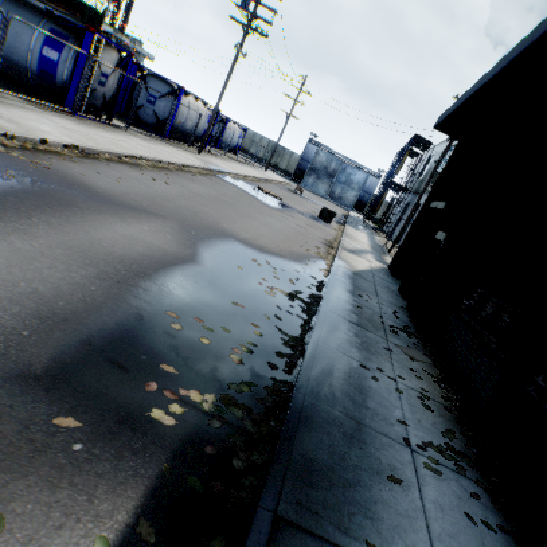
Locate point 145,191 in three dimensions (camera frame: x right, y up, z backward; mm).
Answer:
(-3286, 2089, -11816)

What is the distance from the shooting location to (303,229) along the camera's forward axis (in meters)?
19.5

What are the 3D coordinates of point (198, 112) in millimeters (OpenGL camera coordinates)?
(-4310, 9379, -26776)

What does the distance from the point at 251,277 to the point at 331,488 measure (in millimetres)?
5759

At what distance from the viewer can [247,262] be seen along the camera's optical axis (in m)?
9.78

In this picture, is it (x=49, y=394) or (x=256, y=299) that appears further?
(x=256, y=299)

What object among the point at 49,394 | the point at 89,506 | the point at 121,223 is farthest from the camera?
the point at 121,223

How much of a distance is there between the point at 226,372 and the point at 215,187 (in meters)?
14.8

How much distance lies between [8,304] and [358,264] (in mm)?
12945

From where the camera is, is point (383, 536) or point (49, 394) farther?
point (49, 394)

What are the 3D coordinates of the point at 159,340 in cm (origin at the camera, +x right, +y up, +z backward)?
(-127, -77, -491)

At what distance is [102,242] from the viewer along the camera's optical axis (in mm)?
6988

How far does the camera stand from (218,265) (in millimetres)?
8585

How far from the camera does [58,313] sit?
180 inches

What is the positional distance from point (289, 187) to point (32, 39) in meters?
29.3

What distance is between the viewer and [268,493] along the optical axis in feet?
10.1

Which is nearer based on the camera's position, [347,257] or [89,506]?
[89,506]

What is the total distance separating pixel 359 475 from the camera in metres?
3.75

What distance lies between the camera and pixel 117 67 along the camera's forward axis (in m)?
18.7

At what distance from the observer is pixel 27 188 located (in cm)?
779

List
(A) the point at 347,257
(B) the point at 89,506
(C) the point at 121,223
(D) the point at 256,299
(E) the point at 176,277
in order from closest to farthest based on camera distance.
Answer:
(B) the point at 89,506
(E) the point at 176,277
(D) the point at 256,299
(C) the point at 121,223
(A) the point at 347,257

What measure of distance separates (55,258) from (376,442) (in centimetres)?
452

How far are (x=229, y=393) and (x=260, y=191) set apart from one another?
22.5 meters
